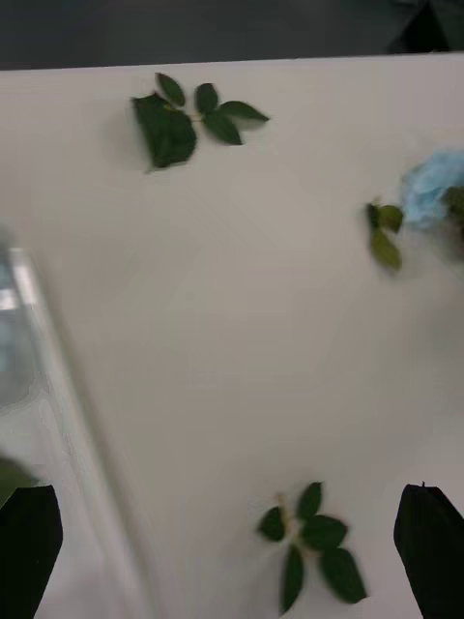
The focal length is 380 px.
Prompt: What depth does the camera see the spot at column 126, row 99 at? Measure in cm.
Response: It's roughly 43.8 cm from the lens.

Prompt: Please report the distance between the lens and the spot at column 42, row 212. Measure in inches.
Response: Estimated at 14.5 in.

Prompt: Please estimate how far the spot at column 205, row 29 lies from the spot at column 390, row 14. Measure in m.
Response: It's about 1.211 m.

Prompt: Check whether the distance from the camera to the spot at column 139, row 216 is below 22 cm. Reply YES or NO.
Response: NO

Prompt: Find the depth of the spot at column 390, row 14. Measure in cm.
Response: Depth: 211.3 cm.

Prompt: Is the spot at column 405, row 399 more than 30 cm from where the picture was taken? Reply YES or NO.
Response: YES

